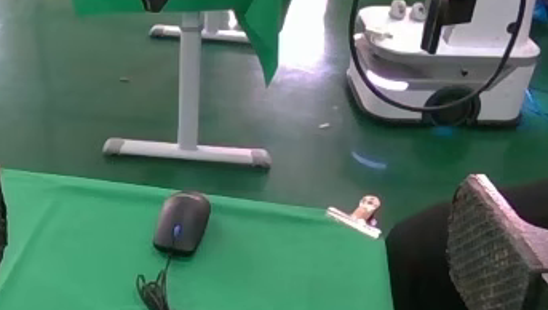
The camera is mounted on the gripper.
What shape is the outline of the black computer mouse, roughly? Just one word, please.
Oval
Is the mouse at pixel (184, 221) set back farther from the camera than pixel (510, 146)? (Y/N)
N
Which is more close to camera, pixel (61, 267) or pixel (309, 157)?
pixel (61, 267)
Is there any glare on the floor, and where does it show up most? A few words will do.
Yes, bright glare near the top centre
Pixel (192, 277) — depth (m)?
0.81
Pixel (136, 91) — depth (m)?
2.75
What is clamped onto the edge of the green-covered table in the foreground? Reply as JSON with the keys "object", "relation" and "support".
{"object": "metal clip", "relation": "on the edge of", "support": "green-covered table"}
